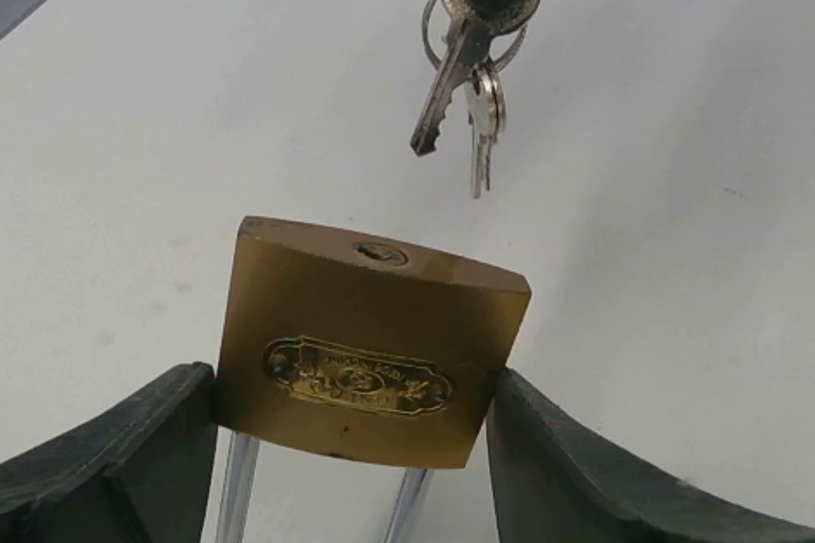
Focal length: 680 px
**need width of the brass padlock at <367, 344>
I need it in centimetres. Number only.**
5.3

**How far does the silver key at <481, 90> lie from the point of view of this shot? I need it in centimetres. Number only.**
14.4

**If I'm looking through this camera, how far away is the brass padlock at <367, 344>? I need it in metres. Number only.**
0.128

